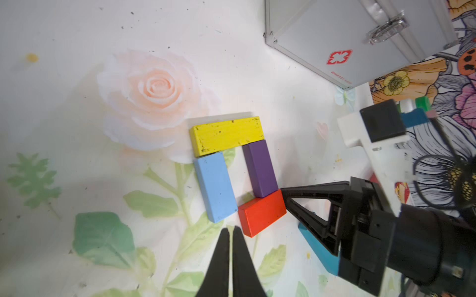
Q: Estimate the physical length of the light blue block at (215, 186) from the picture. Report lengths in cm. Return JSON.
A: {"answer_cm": 6}
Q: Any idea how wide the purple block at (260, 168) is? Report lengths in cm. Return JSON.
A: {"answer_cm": 3}
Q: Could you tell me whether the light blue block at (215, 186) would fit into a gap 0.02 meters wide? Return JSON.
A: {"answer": false}
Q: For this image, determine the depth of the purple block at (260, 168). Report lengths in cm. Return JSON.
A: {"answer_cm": 20}
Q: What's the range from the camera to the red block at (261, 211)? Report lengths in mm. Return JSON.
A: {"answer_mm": 191}
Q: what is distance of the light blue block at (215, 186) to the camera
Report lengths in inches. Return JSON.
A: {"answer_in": 7}
